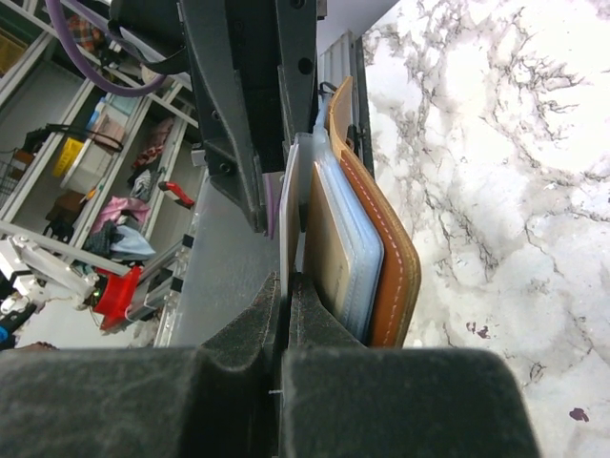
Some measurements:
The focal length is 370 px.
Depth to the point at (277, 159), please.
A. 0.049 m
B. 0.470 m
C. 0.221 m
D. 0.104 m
C
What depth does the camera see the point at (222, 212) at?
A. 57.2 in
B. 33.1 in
B
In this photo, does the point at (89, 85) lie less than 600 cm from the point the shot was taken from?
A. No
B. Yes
B
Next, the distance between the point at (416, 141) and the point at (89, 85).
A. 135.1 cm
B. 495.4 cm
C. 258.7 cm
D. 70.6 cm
C
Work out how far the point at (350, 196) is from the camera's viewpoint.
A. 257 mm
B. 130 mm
B
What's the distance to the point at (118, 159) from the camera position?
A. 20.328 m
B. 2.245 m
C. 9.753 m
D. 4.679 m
B
